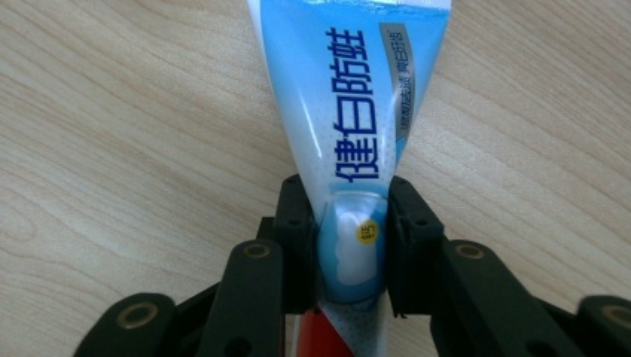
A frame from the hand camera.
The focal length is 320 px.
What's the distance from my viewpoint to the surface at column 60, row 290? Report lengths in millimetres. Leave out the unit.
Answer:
118
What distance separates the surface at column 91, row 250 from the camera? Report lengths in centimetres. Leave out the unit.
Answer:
11.6
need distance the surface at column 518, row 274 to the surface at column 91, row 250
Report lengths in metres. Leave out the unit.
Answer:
0.159
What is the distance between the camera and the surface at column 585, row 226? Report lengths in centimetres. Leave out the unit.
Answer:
12.0
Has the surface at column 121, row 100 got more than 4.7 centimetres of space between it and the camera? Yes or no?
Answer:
Yes.
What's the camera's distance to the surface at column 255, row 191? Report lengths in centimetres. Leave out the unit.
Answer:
11.5
